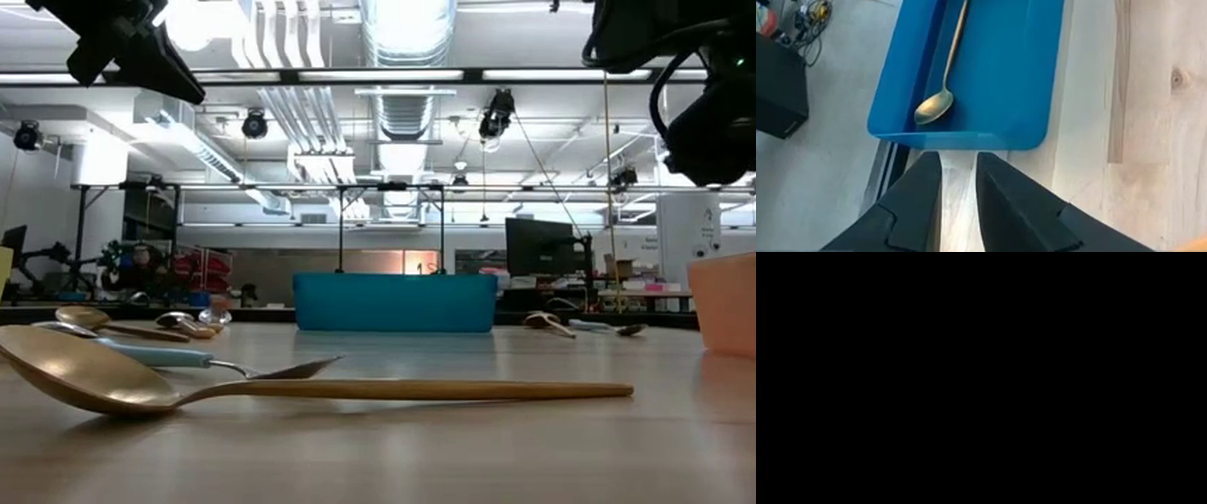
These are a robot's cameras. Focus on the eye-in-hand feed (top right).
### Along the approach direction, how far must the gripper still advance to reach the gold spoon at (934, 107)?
roughly 31.7cm

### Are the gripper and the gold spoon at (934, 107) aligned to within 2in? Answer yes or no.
no

